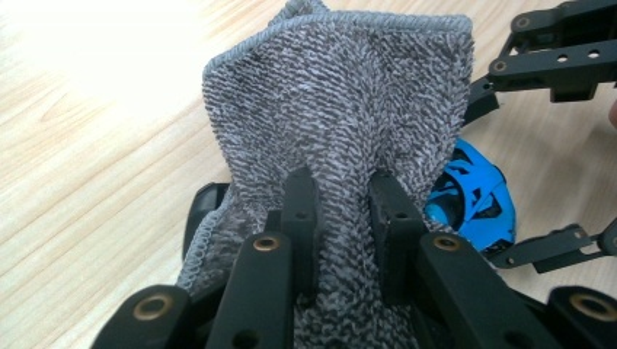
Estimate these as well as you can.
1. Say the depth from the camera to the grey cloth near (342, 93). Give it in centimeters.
roughly 8.4 cm
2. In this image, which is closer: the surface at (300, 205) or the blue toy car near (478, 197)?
the surface at (300, 205)
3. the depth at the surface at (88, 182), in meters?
roughly 0.160 m
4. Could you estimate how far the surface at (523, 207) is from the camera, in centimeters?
roughly 16.9 cm
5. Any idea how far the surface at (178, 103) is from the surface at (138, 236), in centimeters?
roughly 7.8 cm
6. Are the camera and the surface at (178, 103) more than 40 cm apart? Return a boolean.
false
